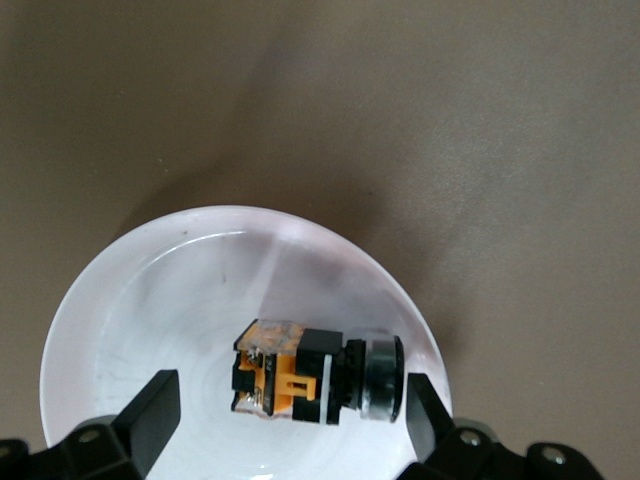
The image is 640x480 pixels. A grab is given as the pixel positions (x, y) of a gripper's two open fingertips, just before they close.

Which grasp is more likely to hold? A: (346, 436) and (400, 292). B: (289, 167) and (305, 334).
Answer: A

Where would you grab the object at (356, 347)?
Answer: [[232, 359], [415, 367]]

